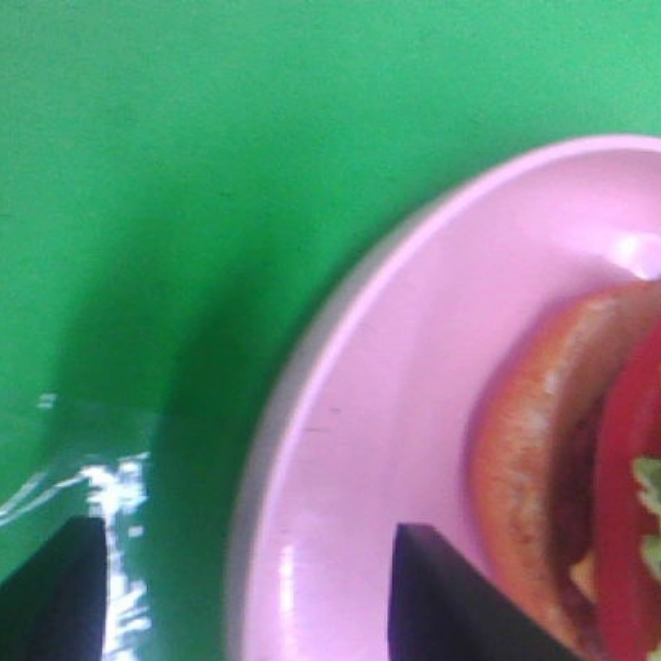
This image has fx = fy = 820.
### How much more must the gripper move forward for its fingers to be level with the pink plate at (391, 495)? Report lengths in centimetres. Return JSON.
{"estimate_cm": 7.1}

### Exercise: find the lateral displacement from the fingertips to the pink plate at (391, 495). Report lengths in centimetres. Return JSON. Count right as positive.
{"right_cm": 3.3}

